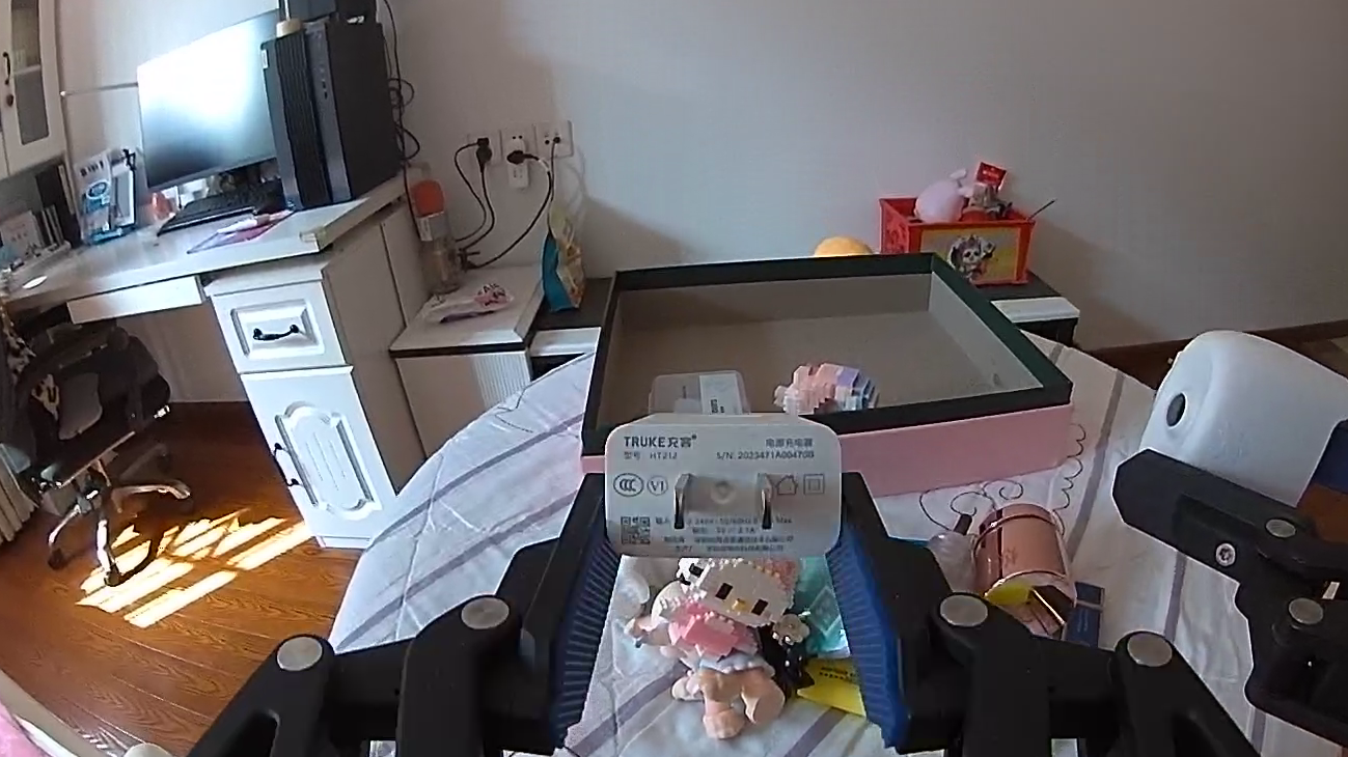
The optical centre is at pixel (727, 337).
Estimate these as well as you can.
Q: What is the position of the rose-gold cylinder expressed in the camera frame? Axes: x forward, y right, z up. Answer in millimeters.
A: (249, 137, -98)
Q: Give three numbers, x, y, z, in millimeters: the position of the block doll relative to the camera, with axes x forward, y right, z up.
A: (212, 3, -105)
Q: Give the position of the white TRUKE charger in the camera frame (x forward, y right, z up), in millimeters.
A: (105, 2, -28)
